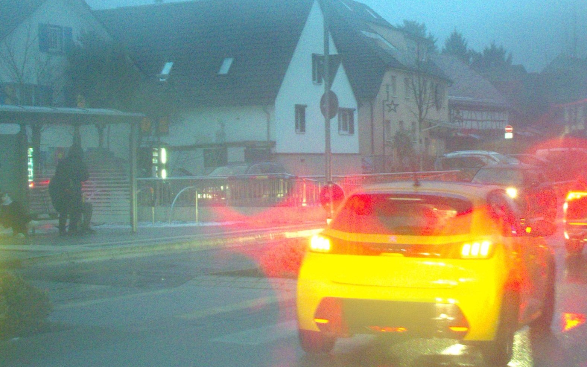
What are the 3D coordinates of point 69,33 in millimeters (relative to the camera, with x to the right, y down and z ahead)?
(-8047, -5334, 46357)

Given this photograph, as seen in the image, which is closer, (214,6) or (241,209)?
(241,209)

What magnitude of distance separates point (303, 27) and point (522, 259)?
5050 centimetres

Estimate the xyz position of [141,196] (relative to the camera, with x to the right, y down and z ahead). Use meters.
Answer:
(-3.02, 0.26, 25.67)

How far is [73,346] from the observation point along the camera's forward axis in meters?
10.6

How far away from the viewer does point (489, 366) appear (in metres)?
9.58

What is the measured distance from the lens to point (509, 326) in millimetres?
9549

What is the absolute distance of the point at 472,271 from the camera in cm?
953

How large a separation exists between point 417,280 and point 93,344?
9.56 feet

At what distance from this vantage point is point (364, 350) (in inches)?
378

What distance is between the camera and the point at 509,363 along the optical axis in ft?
31.4

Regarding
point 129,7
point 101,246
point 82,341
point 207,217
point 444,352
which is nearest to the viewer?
point 444,352

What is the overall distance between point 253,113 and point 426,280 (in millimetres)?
49389

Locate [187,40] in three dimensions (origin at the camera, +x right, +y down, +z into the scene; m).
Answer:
(-5.15, -6.91, 62.82)

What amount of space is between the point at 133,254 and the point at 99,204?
15.4 ft

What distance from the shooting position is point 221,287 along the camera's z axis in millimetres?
15987

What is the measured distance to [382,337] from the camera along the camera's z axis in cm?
959

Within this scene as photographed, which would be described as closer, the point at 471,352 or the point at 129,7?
the point at 471,352

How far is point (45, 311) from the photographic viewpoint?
1118 cm

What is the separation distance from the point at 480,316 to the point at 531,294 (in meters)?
1.10

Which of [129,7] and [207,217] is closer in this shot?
[207,217]

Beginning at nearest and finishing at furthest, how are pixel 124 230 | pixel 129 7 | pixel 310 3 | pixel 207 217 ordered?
pixel 124 230
pixel 207 217
pixel 310 3
pixel 129 7

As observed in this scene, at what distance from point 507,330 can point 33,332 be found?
4.04 meters
